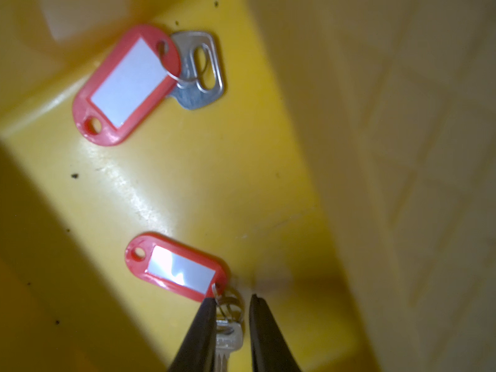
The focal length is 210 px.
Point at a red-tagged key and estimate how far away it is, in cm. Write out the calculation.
Position in the image: (130, 83)
Opposite edges: (86, 138), (168, 37)
Size in the image = √((168 − 86)² + (138 − 37)²) = 130 px
Physical size ≈ 4.9 cm
Distance from the camera = focal length × physical size / size in the image = 210 × 4.9 / 130 = 7.9 cm
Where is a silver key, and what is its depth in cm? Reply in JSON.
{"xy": [229, 332], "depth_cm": 10.4}
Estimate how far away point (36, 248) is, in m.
0.097
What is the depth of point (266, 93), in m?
0.087
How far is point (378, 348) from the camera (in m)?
0.122
